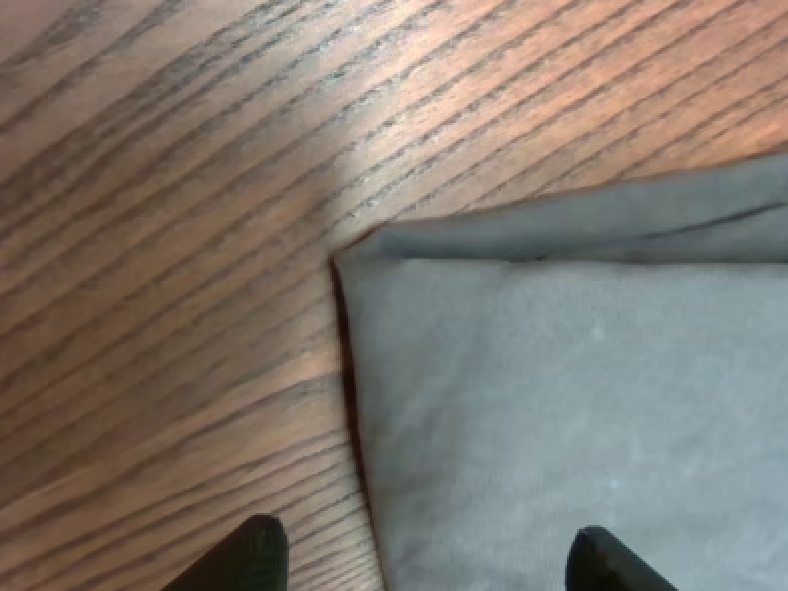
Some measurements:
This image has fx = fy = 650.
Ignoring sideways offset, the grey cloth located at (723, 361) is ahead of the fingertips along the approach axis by 7.9 centimeters.
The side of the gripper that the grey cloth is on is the right.
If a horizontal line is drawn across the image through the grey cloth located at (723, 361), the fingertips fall below it.
